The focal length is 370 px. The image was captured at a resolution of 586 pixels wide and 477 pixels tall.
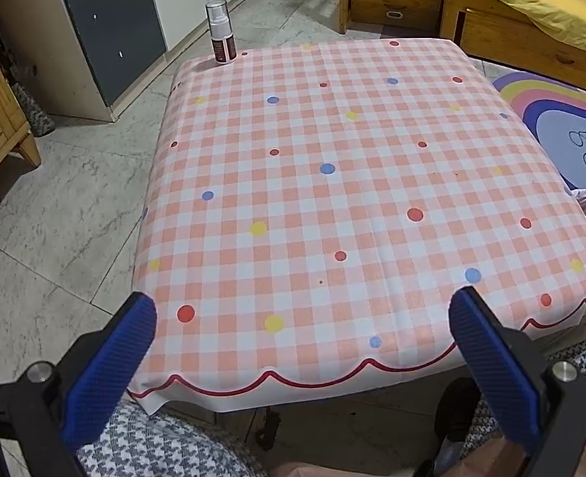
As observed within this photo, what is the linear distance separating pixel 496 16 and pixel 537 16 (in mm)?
173

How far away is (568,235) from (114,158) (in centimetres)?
113.3

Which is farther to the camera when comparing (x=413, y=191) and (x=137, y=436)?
(x=413, y=191)

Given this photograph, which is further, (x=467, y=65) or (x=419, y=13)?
(x=419, y=13)

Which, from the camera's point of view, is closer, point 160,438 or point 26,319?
point 160,438

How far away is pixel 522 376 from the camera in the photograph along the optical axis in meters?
0.07

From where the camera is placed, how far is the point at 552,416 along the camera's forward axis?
5.5 cm

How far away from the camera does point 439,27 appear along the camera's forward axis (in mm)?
1239

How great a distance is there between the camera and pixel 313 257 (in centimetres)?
30.3

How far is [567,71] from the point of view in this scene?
108.0 centimetres

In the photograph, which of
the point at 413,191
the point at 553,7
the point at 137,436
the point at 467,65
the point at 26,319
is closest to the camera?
the point at 137,436

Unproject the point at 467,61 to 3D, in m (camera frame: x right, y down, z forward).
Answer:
(0.277, -0.272, 0.480)

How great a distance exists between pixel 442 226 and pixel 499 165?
0.12m

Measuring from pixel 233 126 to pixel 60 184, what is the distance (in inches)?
34.60

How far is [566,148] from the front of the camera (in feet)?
3.04

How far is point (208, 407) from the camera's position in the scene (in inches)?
10.23

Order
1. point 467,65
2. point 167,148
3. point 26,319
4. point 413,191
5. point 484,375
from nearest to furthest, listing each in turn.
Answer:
point 484,375, point 413,191, point 167,148, point 467,65, point 26,319

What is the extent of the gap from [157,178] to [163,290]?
144 millimetres

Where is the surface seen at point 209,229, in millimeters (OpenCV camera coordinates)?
(-76, -7, 327)

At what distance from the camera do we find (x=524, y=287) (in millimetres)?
267

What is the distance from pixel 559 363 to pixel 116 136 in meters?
1.26

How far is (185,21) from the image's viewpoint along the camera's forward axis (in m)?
1.28

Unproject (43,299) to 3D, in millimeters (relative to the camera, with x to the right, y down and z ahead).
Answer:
(-631, 173, 765)
